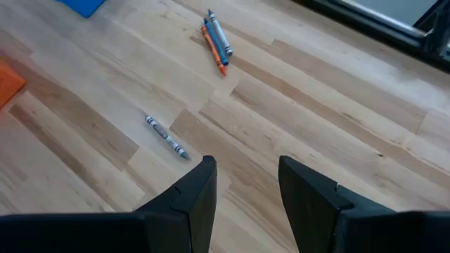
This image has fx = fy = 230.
Question: Looking from the bottom of the picture upward, is the greyish crayon located at [150, 120] seen earlier than the orange crayon located at [221, 66]?
Answer: Yes.

Question: If someone looked at this image through the back of the sheet, on which side of the greyish crayon located at [150, 120] would they see the orange crayon located at [221, 66], right or left?
Answer: Left.

Question: If the greyish crayon located at [150, 120] tows the orange crayon located at [221, 66] behind it, which way is the pair heading in the image, left or right?
Answer: Left.

